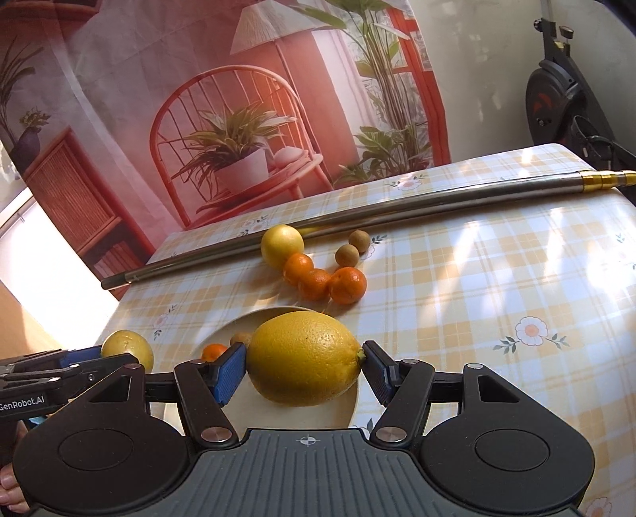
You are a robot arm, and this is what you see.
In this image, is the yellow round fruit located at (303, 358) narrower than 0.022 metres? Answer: Nope
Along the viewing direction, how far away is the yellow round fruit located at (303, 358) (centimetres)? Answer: 11.7 centimetres
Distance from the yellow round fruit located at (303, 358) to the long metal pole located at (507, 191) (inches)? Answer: 13.5 inches
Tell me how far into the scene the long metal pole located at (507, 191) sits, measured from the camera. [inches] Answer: 11.7 inches
